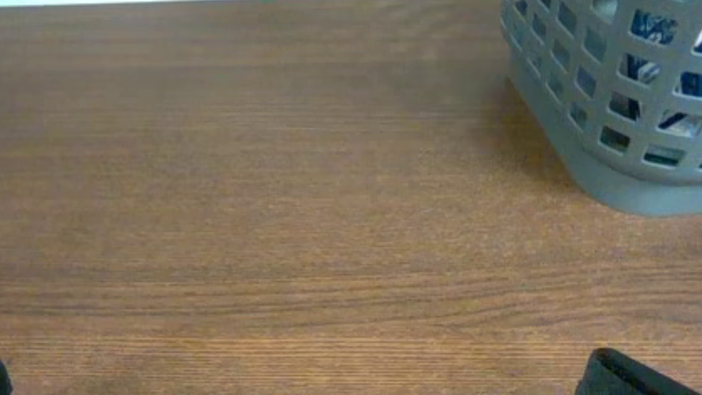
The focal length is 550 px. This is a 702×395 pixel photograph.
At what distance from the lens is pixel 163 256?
31.2 cm

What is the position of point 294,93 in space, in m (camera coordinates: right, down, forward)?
(-0.047, -0.085, 0.444)

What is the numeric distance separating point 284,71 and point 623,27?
276 millimetres

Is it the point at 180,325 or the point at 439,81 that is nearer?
the point at 180,325

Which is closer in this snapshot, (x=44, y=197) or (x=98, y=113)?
(x=44, y=197)

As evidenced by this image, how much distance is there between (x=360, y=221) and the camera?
33.6 cm

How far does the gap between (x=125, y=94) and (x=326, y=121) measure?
0.570 ft

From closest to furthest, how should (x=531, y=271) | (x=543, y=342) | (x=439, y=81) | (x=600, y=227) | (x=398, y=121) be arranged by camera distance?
(x=543, y=342), (x=531, y=271), (x=600, y=227), (x=398, y=121), (x=439, y=81)

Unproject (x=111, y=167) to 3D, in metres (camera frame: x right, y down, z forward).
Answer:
(-0.168, -0.021, 0.371)

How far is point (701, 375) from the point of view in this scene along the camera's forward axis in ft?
0.869

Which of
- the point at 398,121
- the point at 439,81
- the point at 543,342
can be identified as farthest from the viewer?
the point at 439,81

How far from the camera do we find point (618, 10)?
0.884 feet

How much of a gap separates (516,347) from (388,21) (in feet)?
1.215

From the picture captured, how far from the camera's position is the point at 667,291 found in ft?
0.988

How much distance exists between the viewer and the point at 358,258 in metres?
0.314

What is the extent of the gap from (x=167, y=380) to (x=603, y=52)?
0.277m

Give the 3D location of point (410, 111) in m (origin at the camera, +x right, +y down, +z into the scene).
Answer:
(0.045, -0.066, 0.424)

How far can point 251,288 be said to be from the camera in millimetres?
297

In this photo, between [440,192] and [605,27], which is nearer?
[605,27]

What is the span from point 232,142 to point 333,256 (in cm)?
13.3

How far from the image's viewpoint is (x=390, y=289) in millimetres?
298

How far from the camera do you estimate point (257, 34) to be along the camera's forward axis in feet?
1.714

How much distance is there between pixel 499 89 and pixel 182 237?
27.8 cm
